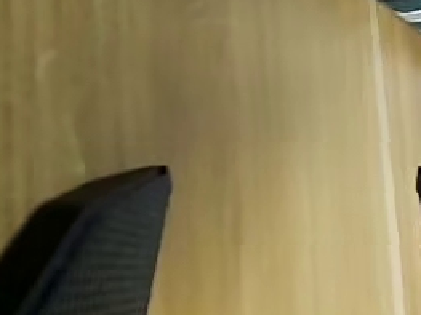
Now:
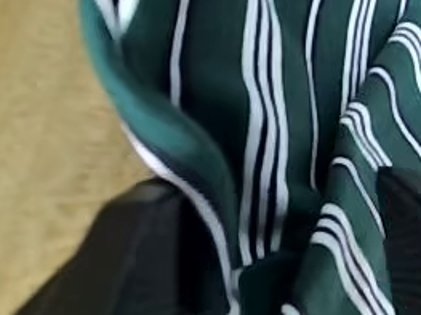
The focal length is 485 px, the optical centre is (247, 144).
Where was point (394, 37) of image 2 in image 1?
out of view
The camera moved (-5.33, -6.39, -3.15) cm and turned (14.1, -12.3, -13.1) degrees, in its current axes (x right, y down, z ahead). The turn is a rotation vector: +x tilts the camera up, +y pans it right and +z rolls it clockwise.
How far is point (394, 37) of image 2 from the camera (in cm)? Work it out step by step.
In image 1: out of view, so can't triangulate
Estimated depth ≈ 16.9 cm
